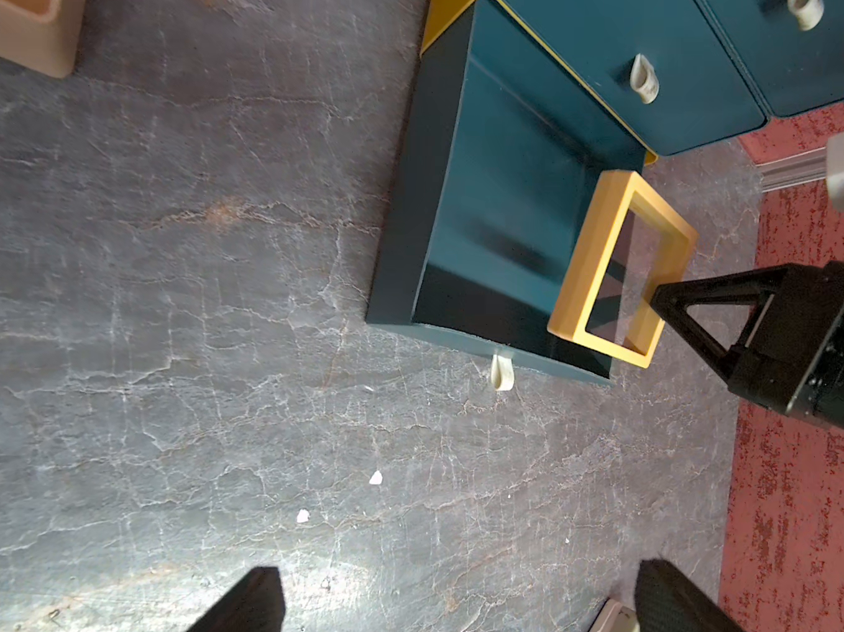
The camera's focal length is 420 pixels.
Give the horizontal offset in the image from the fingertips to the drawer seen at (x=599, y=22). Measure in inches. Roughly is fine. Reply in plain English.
The side offset from the fingertips to the drawer seen at (x=599, y=22) works out to 3 inches to the right.
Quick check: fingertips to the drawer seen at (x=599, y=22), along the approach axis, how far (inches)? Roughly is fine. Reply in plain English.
For the fingertips to be even with the drawer seen at (x=599, y=22), the arm must advance 8 inches.
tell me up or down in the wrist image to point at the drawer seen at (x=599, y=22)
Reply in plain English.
In the gripper's camera frame, the direction toward the drawer seen at (x=599, y=22) is up.
